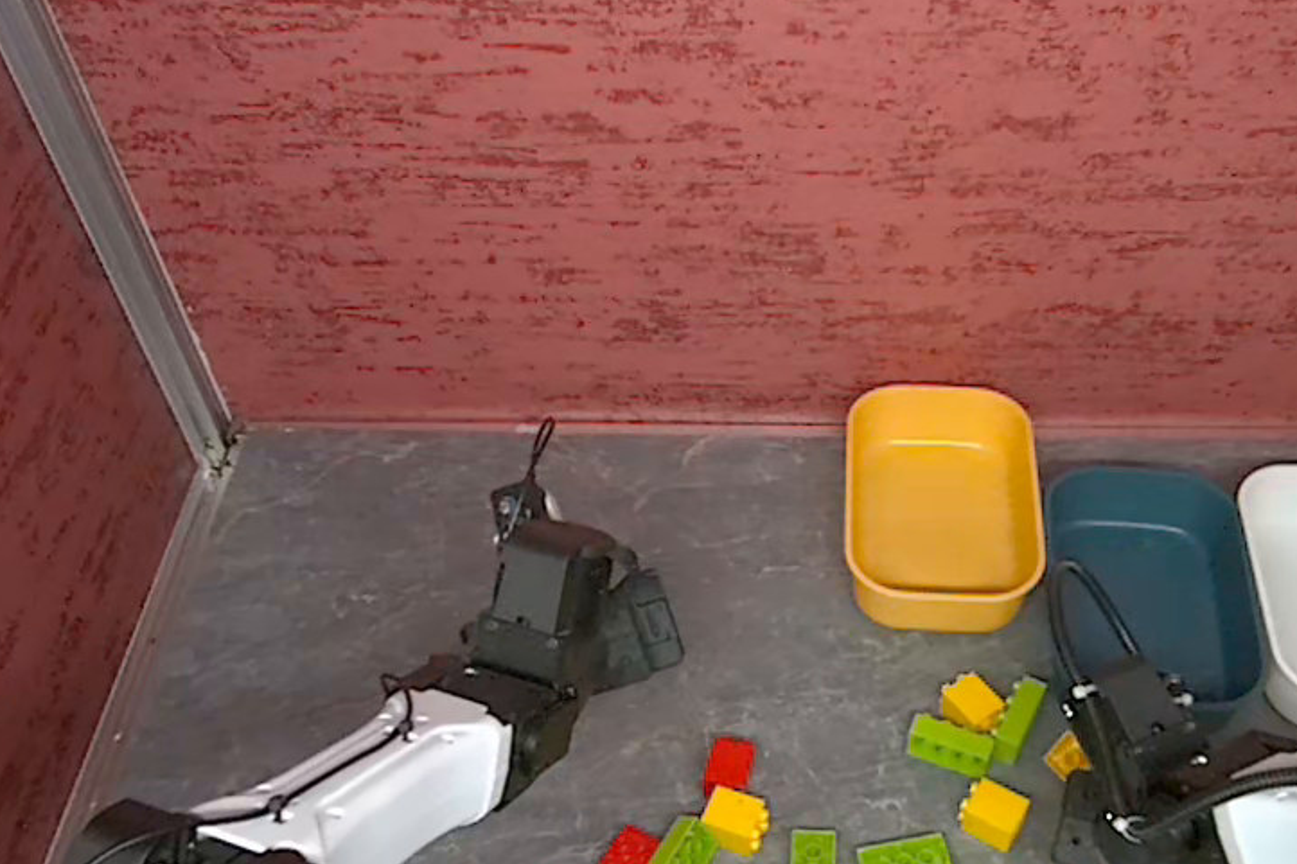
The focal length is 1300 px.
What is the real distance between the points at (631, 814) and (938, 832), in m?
0.231
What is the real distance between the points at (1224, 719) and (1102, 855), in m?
0.221
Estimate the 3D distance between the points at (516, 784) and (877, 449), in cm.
60.7
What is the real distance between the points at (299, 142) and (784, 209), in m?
0.390
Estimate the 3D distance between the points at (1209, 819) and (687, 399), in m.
0.715
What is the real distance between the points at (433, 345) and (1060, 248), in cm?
56.8
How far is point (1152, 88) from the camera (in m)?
0.989
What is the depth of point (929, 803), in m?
0.991
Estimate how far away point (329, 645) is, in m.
1.088
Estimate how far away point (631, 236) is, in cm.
109.6
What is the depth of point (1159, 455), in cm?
124.1
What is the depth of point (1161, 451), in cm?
124.2
